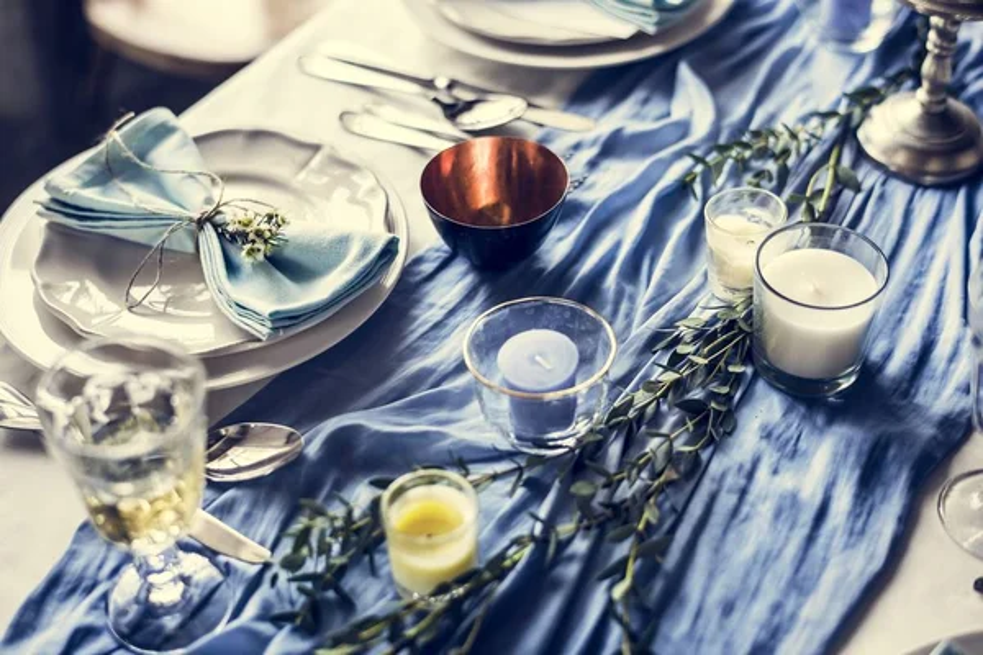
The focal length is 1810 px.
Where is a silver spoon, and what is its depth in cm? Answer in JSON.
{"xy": [448, 102], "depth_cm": 140.7}
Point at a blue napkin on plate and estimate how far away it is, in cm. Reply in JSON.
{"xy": [225, 269], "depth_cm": 122.6}
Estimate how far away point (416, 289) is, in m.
1.270
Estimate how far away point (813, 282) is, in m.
1.169
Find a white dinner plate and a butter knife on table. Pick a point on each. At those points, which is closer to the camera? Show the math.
White dinner plate: at (184, 277), depth: about 125.2 cm
Butter knife on table: at (443, 85), depth: about 141.9 cm
Compare the depths: 125.2 < 141.9
Closer to the camera: white dinner plate
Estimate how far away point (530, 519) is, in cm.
111.6
